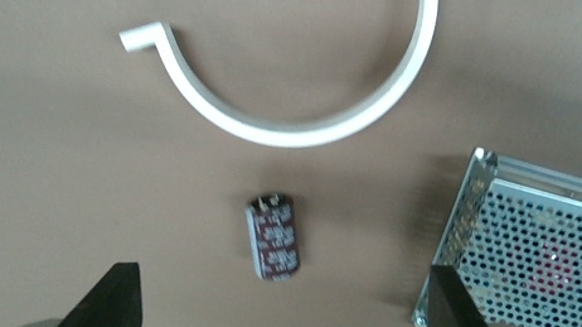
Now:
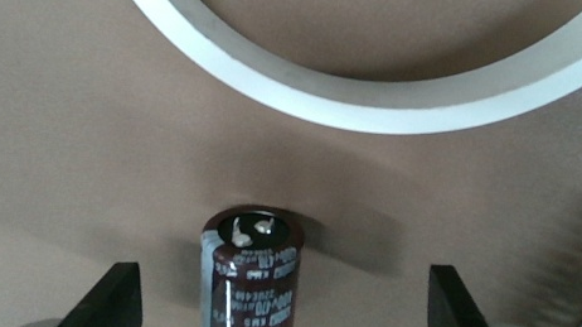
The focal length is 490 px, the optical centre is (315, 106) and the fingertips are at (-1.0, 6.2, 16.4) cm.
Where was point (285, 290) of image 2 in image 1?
[288, 226]
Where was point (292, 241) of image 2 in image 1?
[288, 203]
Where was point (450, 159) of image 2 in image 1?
[354, 149]
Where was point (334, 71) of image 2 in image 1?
[293, 120]
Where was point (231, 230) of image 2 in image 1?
[258, 203]
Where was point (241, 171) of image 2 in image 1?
[258, 178]
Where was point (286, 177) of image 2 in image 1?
[280, 175]
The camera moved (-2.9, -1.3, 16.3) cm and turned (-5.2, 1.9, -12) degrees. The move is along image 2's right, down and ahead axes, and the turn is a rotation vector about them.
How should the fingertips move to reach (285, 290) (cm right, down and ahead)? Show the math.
In image 1: (288, 226)
Lens distortion: small
Without the rotation = (288, 226) rotated by (5.2, -1.9, 12) degrees = (253, 171)
Disparity in y = 171 − 290 = -119 px
Pixels from centre = 171 − 106 = 65 px
Depth = (focal length × move down − pixels from centre × move ahead) / disparity = (490 × (-1.3) − 65 × 16.3) / (-119) = (-637 − 1059.5) / (-119) = -1696.5 / (-119) = 14.3 cm
Right of the camera = (x − centre x) × depth / focal length = (285 − 315) × 14.3 / 490 = -0.9 cm
Down from the camera = (y − centre y) × depth / focal length = (290 − 106) × 14.3 / 490 = 5.4 cm
From the fingertips = (right, down, depth) − fingertips = (-0.9, 5.4, 14.3) − (-1.0, 6.2, 16.4) = (0.1, -0.8, -2.1) cm
Between the fingers? yes
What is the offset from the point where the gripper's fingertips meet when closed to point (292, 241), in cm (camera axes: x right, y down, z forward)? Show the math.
In image 1: (288, 203)
Lens distortion: small
Without the rotation = (288, 203) rotated by (5.2, -1.9, 12) degrees = (257, 149)
Disparity in y = 149 − 241 = -92 px
Pixels from centre = 149 − 106 = 43 px
Depth = (focal length × move down − pixels from centre × move ahead) / disparity = (490 × (-1.3) − 43 × 16.3) / (-92) = (-637 − 700.9) / (-92) = -1337.9 / (-92) = 14.5 cm
Right of the camera = (x − centre x) × depth / focal length = (292 − 315) × 14.5 / 490 = -0.7 cm
Down from the camera = (y − centre y) × depth / focal length = (241 − 106) × 14.5 / 490 = 4.0 cm
From the fingertips = (right, down, depth) − fingertips = (-0.7, 4.0, 14.5) − (-1.0, 6.2, 16.4) = (0.3, -2.2, -1.9) cm
Between the fingers? no
